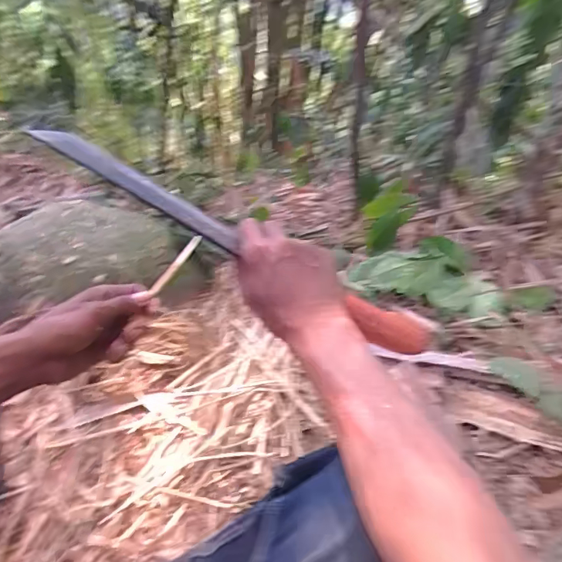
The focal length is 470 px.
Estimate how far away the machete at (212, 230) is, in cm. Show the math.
Opposite edges: (25, 131), (427, 346)
Real span ~ 40.4 cm
Span in pixels = sqrt((427 - 25)**2 + (346 - 131)**2) = 456 px
Distance from the camera = focal length * real span / span in pixels = 470 * 40.4 / 456 = 41.6 cm
